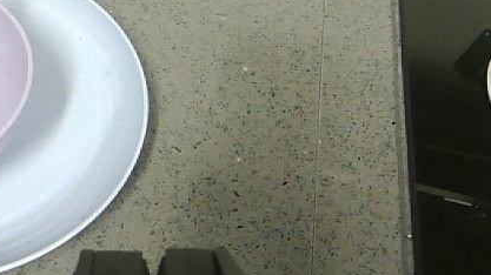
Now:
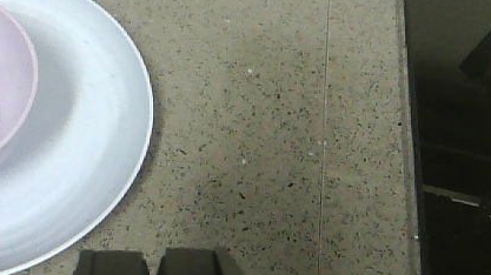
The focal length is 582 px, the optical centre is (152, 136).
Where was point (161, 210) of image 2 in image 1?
[156, 208]
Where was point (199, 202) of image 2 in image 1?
[193, 200]
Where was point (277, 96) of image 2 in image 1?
[272, 95]
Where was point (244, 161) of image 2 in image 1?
[239, 159]
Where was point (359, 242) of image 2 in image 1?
[353, 241]
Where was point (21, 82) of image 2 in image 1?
[16, 78]
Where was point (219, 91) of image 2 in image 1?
[214, 88]
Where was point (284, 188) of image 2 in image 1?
[278, 186]
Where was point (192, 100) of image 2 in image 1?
[187, 97]
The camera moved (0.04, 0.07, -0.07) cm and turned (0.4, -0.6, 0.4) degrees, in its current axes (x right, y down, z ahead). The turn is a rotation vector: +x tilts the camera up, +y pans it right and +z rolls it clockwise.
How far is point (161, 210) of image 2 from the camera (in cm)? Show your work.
Same point in image 1: (156, 208)
Lens distortion: small
With the camera's turn undone = (156, 208) rotated by (-0.4, 0.6, -0.4) degrees = (163, 212)
Parallax in x = 163 − 161 = 2 px, too small to triangulate
Estimated depth ≈ 34.2 cm
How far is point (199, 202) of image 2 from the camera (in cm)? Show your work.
Same point in image 1: (193, 200)
Lens distortion: small
With the camera's turn undone = (193, 200) rotated by (-0.4, 0.6, -0.4) degrees = (200, 204)
Parallax in y = 204 − 202 = 2 px, too small to triangulate
Estimated depth ≈ 34.8 cm
